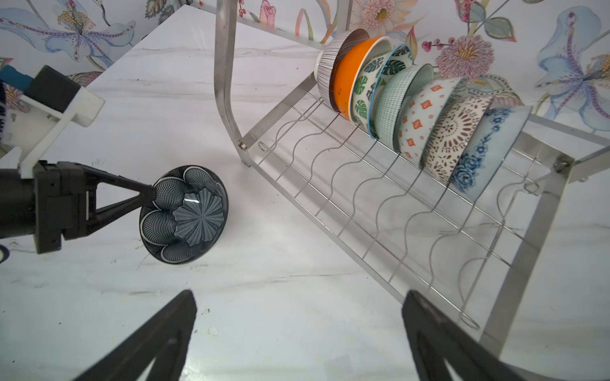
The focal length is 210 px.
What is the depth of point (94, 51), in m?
0.504
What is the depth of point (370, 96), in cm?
27.2
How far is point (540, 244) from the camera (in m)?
0.237
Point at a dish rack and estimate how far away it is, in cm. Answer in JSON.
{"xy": [226, 82], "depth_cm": 23.5}
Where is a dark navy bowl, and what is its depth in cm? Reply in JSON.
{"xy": [184, 213], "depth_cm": 29.7}
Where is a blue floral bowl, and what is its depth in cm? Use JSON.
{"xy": [485, 148], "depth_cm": 23.0}
